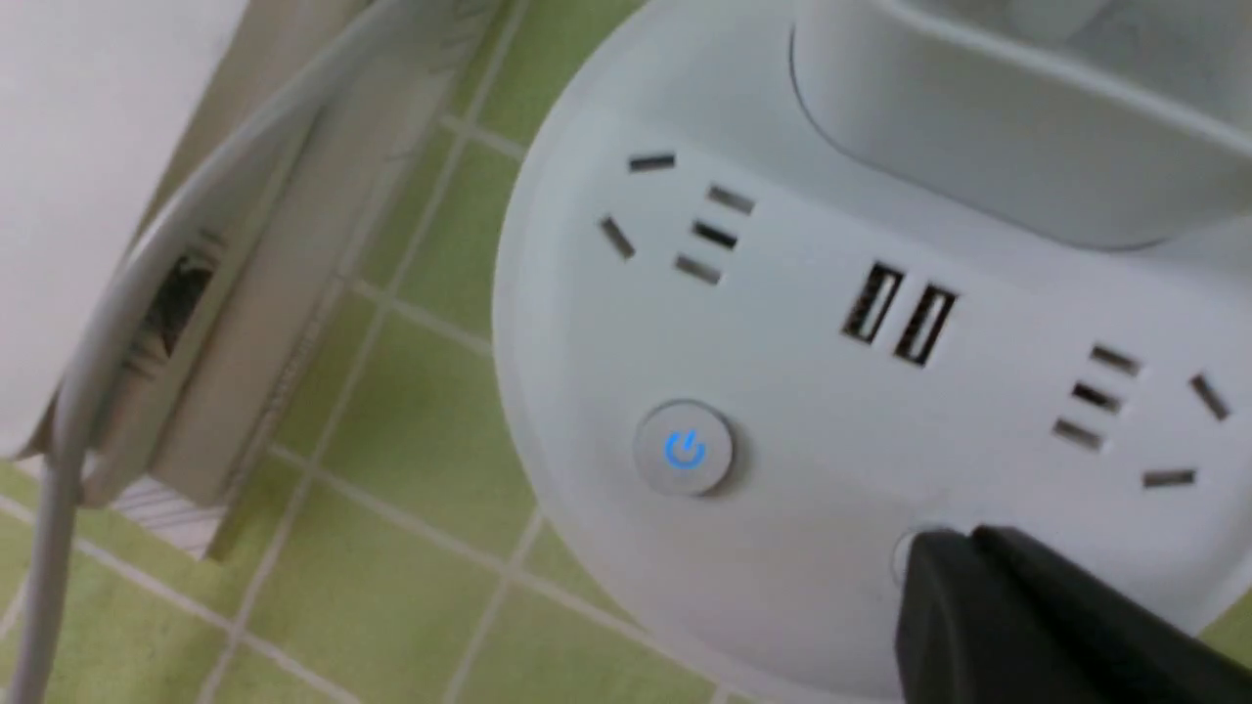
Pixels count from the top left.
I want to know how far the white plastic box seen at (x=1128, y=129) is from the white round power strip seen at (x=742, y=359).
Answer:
6.4 centimetres
